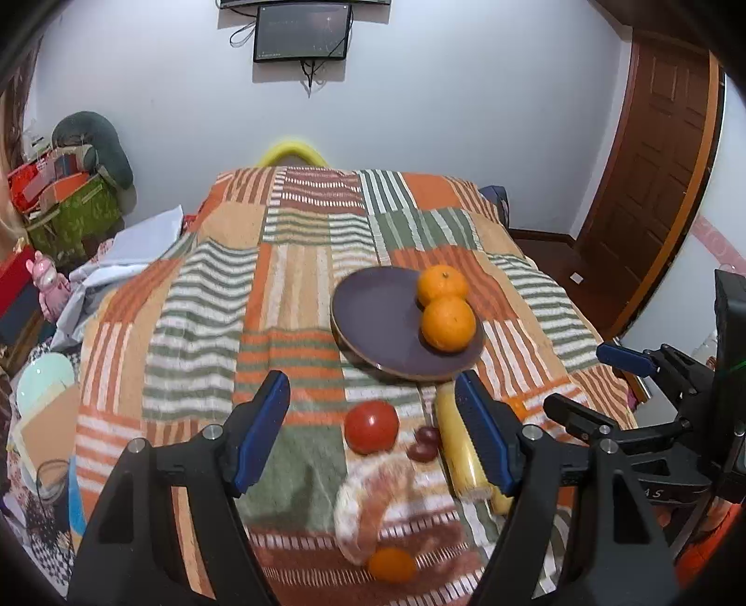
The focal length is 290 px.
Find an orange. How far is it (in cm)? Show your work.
Location: (449, 322)
Endpoints: (436, 348), (461, 298)
Size in the image = sqrt((461 - 436)^2 + (348 - 298)^2) = 56 px
Real size: about 6.2 cm
Depth = focal length * real size / size in the image = 290 * 6.2 / 56 = 32.1 cm
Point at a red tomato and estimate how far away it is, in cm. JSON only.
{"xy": [371, 423], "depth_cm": 21.7}
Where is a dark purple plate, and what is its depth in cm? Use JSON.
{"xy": [376, 314], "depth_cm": 34.9}
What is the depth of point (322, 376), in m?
0.277
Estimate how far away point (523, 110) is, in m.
1.186
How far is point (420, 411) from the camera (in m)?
0.266
